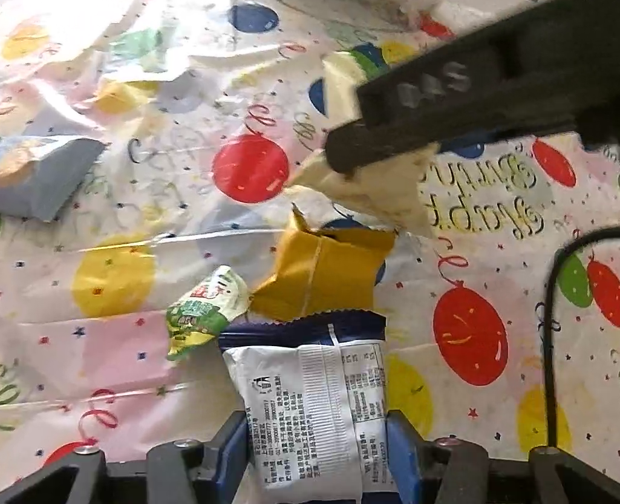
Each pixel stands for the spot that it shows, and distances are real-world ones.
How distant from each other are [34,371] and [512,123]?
198 millimetres

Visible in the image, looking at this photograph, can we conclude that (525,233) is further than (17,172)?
Yes

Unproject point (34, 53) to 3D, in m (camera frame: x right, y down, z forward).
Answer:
(-0.215, -0.164, 0.285)

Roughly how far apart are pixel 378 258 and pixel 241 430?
0.105 meters

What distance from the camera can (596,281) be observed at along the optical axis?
0.261m

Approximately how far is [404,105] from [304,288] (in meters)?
0.113

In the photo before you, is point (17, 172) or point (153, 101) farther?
point (153, 101)

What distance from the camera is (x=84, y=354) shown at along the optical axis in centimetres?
17.6

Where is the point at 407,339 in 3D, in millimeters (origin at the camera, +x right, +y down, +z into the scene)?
(46, 41, 210)

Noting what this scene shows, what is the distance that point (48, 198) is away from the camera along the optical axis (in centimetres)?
20.4

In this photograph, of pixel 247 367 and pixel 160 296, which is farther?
pixel 160 296

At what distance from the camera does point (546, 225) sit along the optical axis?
0.907 feet

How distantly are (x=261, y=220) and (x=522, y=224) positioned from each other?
6.56 inches

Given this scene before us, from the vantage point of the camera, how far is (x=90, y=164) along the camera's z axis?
8.93 inches

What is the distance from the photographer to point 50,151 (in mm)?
209

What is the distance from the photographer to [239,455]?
0.400 ft

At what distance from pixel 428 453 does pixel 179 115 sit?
238 mm

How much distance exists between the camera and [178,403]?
0.173 m

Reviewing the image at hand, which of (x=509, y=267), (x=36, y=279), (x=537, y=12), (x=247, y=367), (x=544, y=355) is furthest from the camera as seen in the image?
(x=509, y=267)

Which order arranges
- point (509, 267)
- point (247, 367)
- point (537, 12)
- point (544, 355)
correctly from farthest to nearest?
point (509, 267)
point (544, 355)
point (247, 367)
point (537, 12)

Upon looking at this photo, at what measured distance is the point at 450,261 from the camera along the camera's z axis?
24.1 cm

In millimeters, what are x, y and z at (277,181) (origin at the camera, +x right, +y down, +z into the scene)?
(-18, -39, 248)

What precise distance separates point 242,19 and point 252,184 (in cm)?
18.7
